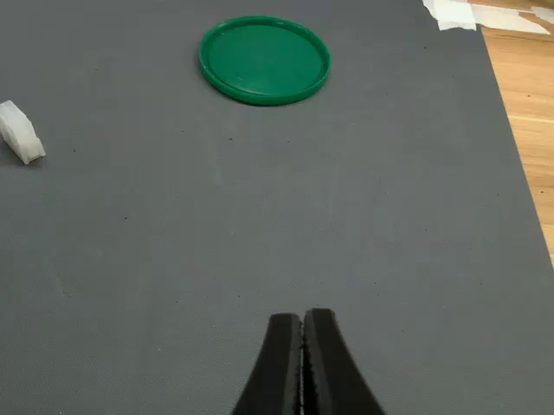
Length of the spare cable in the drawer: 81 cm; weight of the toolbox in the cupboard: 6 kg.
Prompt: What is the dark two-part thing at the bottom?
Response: The gripper's fingers

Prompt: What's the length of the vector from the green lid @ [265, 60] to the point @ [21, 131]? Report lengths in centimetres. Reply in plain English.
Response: Roughly 16.4cm in a straight line.

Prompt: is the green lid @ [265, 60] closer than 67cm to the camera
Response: yes

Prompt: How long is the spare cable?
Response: The spare cable is 81 cm long.

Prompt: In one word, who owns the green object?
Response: Unknown

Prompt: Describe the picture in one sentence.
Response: A dark gripper points over a grey mat that has a round green object and a small white piece on it, with a wooden surface at the upper right.

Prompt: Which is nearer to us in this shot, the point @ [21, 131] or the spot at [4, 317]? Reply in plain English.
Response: The spot at [4, 317] is nearer the lens.

